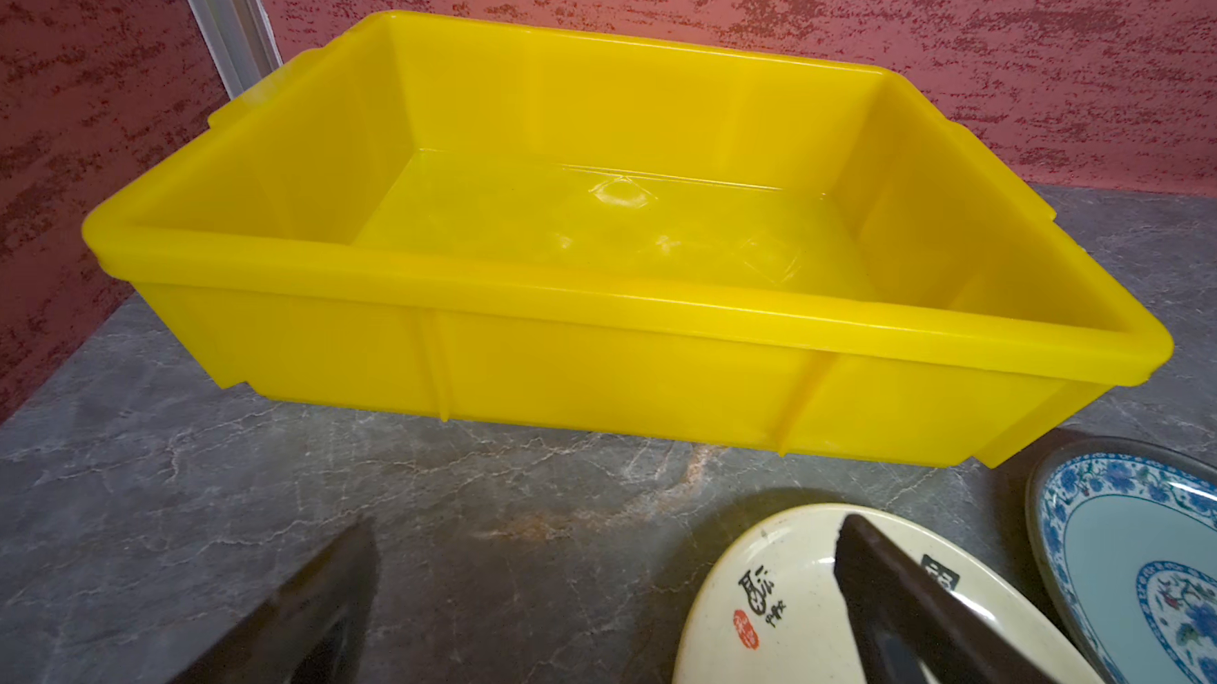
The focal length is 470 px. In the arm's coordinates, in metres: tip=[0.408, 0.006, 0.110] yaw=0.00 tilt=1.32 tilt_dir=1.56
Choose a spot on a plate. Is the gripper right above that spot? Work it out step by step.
Plate: at (765, 638)
Where the gripper would land: (580, 673)
Error right in the picture ≈ 0.066 m
Error up in the picture ≈ 0.008 m
Picture right, in the arm's axes = (cos(yaw), sin(yaw)) = (cos(0.00), sin(0.00)) = (1.000, 0.000)
Picture up, in the arm's axes = (-sin(yaw), cos(yaw)) = (0.000, 1.000)
Move = error right × picture right + error up × picture up = 0.066 × (1.000, 0.000) + 0.008 × (0.000, 1.000) = (0.066, 0.008) m
Goal = tip + move = (0.408, 0.006) + (0.066, 0.008) = (0.474, 0.014) m
Length of the move = √(0.066² + 0.008²) = 0.066 m
Lined up (within 0.02 m)? 0.066 ≥ 0.02, so no
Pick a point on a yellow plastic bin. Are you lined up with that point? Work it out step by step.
Yellow plastic bin: at (489, 221)
Where the gripper would land: (580, 673)
Error right in the picture ≈ -0.070 m
Error up in the picture ≈ 0.225 m
Picture right, in the arm's axes = (cos(yaw), sin(yaw)) = (cos(0.00), sin(0.00)) = (1.000, 0.000)
Picture up, in the arm's axes = (-sin(yaw), cos(yaw)) = (0.000, 1.000)
Move = error right × picture right + error up × picture up = -0.070 × (1.000, 0.000) + 0.225 × (0.000, 1.000) = (-0.070, 0.225) m
Goal = tip + move = (0.408, 0.006) + (-0.070, 0.225) = (0.338, 0.231) m
Length of the move = √((-0.070)² + 0.225²) = 0.236 m
Lined up (within 0.02 m)? 0.236 ≥ 0.02, so no
